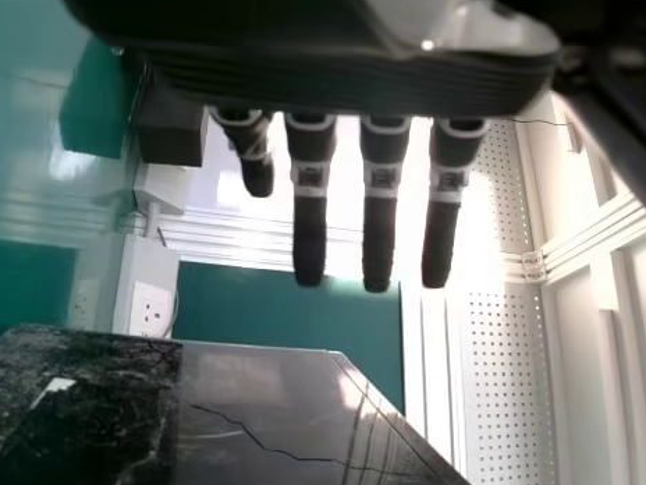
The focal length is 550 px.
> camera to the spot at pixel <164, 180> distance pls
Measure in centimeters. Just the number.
103.2
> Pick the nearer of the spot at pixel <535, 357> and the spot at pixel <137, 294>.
spot at pixel <137, 294>
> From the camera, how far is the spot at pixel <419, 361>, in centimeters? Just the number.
106.2
